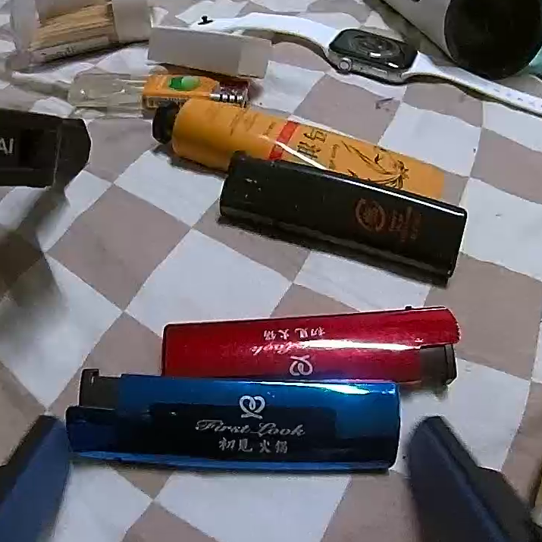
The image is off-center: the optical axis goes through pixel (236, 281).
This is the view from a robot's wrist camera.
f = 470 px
**Question:** Give me the signed offset of the orange tube from the camera along each of the axes x right, y up, z backward, in cm.
**Answer:** -1.3, 6.0, -16.4

**Question:** Relative to the camera, where is the glossy blue bar-shaped lighter? Axes are x right, y up, z backward; units are cm.
**Answer:** -0.1, -3.0, -10.5

